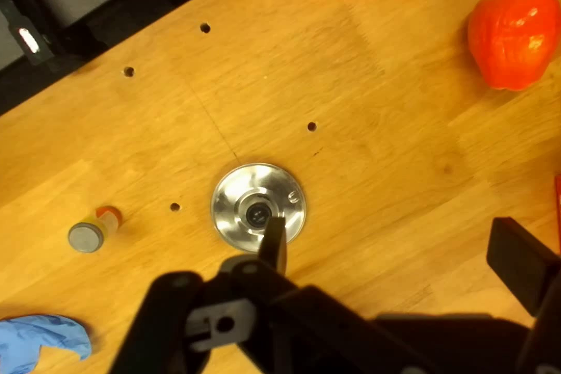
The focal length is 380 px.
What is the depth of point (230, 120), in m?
0.369
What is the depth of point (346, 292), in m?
0.428
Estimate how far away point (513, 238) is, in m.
0.142
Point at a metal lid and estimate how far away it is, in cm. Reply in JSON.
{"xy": [257, 194], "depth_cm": 37.6}
